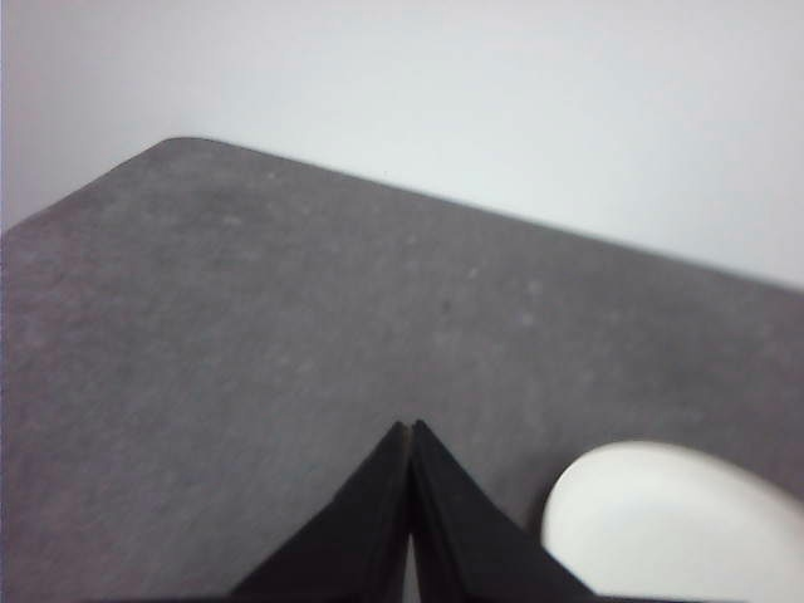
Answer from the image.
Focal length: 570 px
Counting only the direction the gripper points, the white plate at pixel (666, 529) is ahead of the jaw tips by 16.2 cm.
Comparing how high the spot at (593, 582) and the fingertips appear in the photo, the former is lower.
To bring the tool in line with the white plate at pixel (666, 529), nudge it right.
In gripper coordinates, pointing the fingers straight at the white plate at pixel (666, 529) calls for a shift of 14.8 cm to the right and 17.1 cm down.
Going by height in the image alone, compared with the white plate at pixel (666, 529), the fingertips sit higher.
